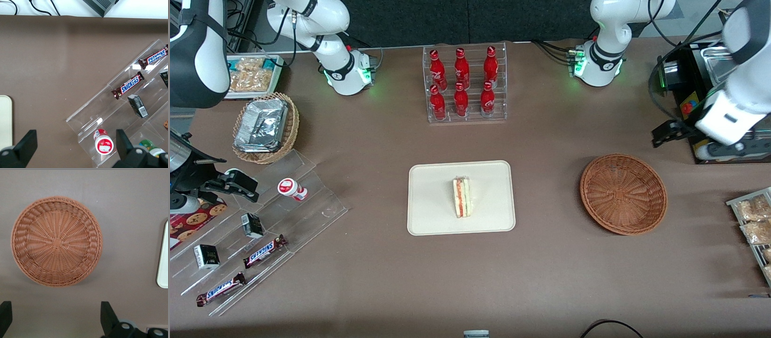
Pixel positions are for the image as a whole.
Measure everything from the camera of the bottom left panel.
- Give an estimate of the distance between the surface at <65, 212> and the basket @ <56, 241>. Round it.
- 10 centimeters.
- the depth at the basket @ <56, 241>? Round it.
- 52 centimeters.
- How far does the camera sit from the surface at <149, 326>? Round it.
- 64 centimeters.
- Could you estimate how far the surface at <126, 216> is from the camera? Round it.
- 54 centimeters.
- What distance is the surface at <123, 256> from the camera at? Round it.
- 57 centimeters.
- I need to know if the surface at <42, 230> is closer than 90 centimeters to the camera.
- Yes.
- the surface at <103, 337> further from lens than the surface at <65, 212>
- No.
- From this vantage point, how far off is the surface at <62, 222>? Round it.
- 51 centimeters.
